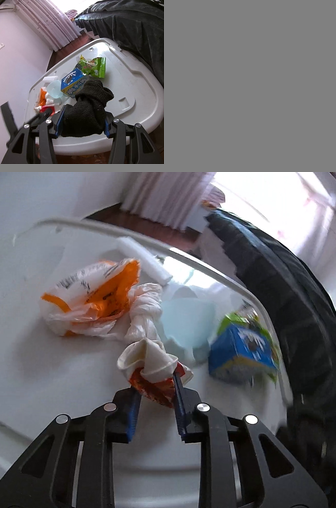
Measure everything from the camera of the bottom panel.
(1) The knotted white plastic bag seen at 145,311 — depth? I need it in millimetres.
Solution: The camera is 149 millimetres from the knotted white plastic bag seen at 145,311.
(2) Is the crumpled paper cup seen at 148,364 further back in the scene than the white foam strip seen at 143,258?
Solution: No.
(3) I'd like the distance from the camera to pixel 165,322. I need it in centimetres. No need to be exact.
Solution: 16 centimetres or so.
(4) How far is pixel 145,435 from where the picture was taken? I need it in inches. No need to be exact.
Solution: Close to 5 inches.
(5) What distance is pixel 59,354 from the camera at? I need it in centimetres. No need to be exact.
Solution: It's about 12 centimetres away.
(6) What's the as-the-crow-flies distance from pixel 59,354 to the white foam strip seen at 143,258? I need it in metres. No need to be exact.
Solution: It comes to 0.19 metres.
